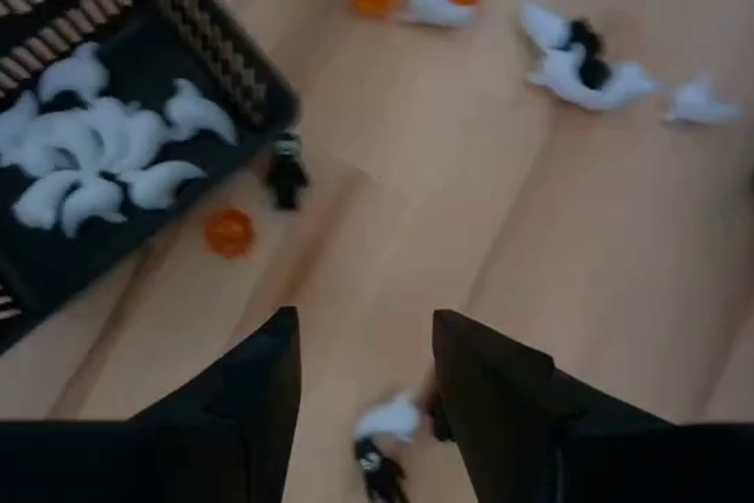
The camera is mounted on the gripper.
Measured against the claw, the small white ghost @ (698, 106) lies right.
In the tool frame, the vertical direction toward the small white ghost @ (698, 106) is up.
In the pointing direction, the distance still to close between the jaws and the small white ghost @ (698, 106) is 0.145 metres.
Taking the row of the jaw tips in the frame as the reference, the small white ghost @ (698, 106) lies above it.
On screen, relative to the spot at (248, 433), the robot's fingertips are higher.
